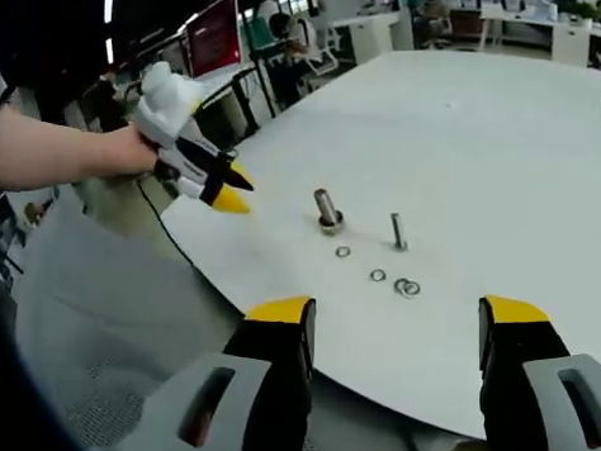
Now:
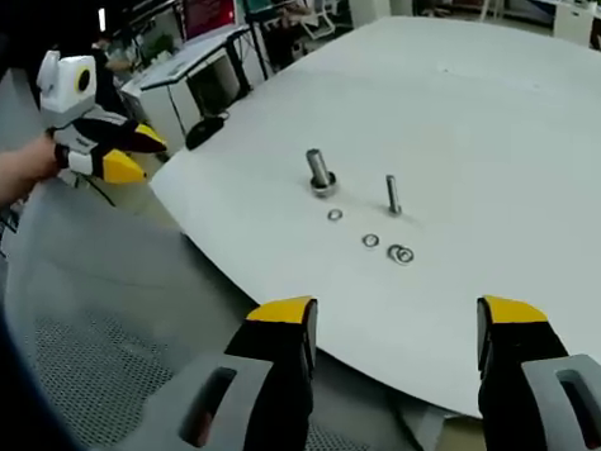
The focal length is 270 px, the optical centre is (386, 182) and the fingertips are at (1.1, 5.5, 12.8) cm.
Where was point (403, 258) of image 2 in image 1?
[410, 291]
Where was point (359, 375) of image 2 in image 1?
[369, 404]
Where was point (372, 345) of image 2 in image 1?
[380, 374]
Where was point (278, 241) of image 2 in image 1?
[288, 277]
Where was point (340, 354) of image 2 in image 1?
[347, 383]
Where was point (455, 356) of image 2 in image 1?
[462, 383]
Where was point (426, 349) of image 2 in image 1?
[433, 377]
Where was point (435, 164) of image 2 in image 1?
[439, 198]
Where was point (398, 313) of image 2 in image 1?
[405, 344]
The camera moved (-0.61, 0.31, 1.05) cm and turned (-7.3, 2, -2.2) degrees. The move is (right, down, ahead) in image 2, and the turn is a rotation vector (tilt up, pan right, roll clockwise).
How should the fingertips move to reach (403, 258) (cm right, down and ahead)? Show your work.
In image 1: (410, 291)
Lens distortion: small
Without the rotation = (410, 291) rotated by (7.3, -2, 2.2) degrees = (396, 253)
Parallax in x = 396 - 403 = -7 px, too small to triangulate
Estimated depth: about 27.8 cm
Right of the camera: about 1.9 cm
Down from the camera: about 8.0 cm
Offset = (right, down, depth) - fingertips = (1.9, 8.0, 27.8) - (1.1, 5.5, 12.8) = (0.8, 2.5, 15.0) cm
Between the fingers? no
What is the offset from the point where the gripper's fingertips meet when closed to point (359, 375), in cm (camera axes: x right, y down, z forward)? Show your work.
In image 1: (369, 404)
Lens distortion: too large to triangulate
Estimated depth: about 20.2 cm
Right of the camera: about -2.5 cm
Down from the camera: about 18.0 cm
Offset = (right, down, depth) - fingertips = (-2.5, 18.0, 20.2) - (1.1, 5.5, 12.8) = (-3.6, 12.5, 7.4) cm
Between the fingers? no
